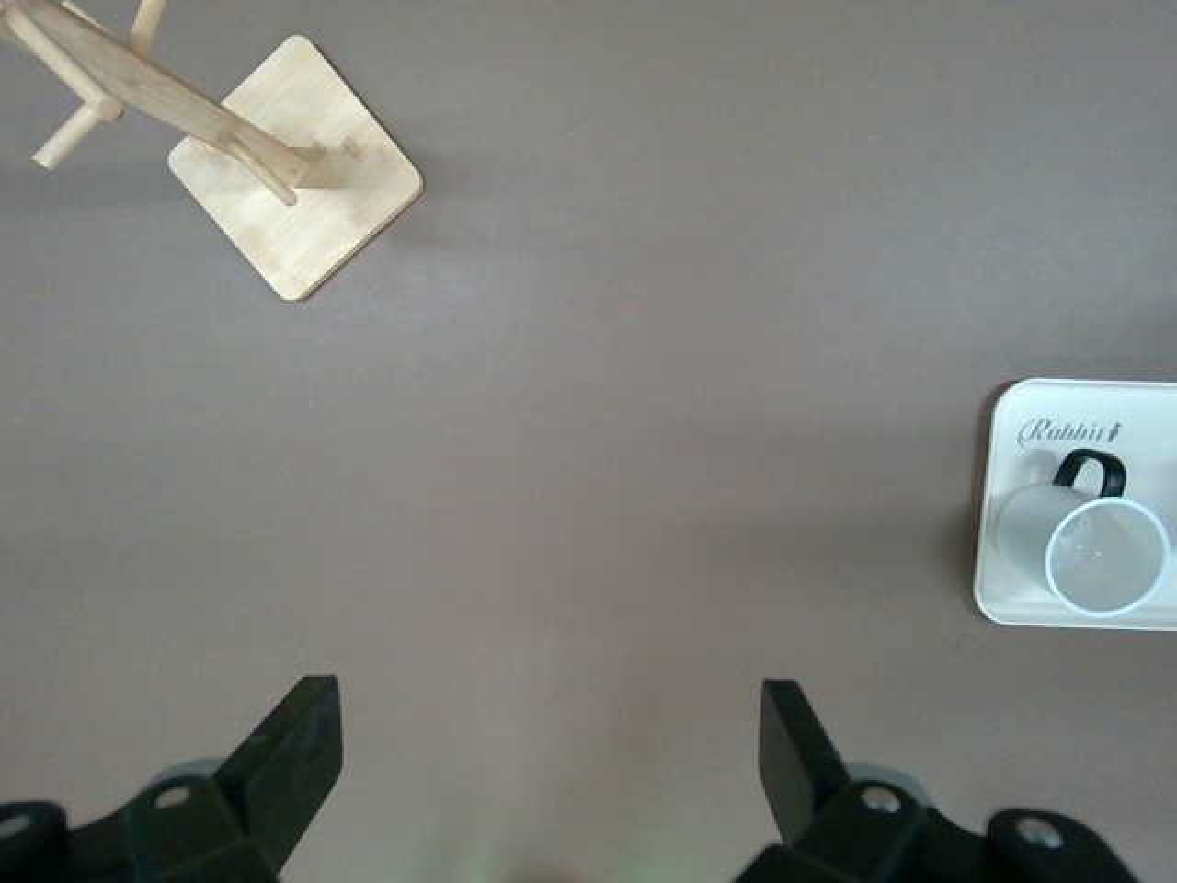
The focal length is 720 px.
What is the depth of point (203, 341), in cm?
62.9
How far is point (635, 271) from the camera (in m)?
0.61
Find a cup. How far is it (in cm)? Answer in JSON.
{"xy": [1089, 547], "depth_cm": 62.2}
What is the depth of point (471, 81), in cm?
59.2
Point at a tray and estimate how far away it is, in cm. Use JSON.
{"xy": [1043, 418], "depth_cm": 61.5}
